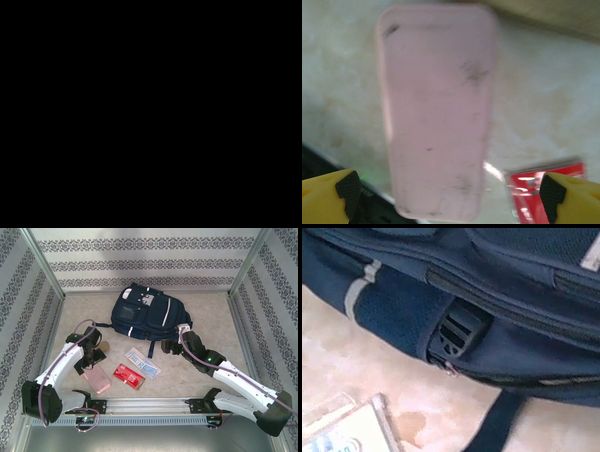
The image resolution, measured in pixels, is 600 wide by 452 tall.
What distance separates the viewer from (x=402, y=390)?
0.360 metres

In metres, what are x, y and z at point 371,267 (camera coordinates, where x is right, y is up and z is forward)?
(-0.060, 0.056, 0.357)

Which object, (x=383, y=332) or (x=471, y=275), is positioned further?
(x=383, y=332)

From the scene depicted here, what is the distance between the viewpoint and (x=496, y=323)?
0.294m

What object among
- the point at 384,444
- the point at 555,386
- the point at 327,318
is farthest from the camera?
the point at 327,318

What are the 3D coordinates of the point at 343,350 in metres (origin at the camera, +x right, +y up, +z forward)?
(-0.093, -0.010, 0.404)

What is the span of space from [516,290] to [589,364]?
0.206 ft

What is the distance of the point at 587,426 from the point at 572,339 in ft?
0.238

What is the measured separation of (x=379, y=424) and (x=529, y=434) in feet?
0.392

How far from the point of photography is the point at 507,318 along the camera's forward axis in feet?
0.896

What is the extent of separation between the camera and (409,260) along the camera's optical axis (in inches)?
12.54

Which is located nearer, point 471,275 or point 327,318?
point 471,275

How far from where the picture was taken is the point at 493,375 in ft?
0.976

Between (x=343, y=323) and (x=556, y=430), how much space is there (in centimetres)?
22.4

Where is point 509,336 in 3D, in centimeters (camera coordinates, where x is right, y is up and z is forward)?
(3.9, 0.3, 28.7)

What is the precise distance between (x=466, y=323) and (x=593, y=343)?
0.090 m

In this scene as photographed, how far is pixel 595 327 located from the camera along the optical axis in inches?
9.56

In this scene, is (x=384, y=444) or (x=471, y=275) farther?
(x=384, y=444)

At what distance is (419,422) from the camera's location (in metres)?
0.340

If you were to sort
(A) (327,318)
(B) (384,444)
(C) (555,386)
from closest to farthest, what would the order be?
1. (C) (555,386)
2. (B) (384,444)
3. (A) (327,318)

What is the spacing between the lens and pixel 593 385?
26.1cm

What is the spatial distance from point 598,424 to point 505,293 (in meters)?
0.110

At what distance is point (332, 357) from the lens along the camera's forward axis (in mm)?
405
